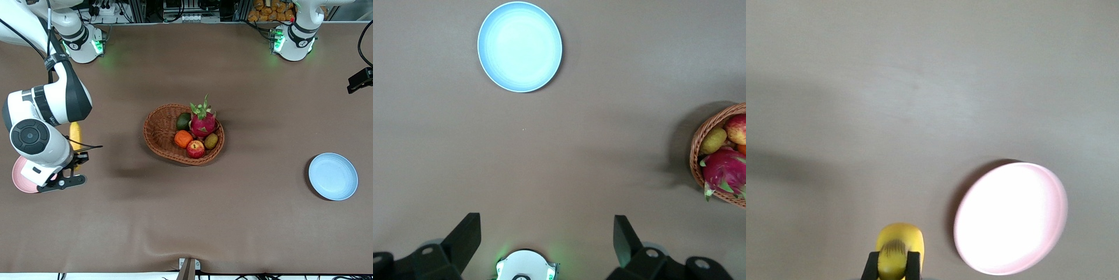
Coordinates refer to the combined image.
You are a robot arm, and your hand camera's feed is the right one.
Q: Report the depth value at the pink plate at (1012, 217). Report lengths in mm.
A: Roughly 442 mm.
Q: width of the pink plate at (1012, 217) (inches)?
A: My estimate is 7.9 in.
